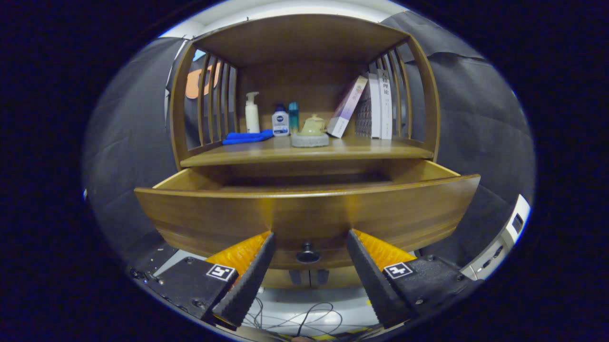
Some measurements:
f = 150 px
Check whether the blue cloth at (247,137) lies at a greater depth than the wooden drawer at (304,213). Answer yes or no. Yes
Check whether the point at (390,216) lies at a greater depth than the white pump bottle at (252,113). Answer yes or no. No
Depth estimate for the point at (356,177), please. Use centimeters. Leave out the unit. 41.8
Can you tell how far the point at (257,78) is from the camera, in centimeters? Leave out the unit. 47.0
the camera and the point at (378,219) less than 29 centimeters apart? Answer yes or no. Yes
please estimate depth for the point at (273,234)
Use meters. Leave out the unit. 0.132
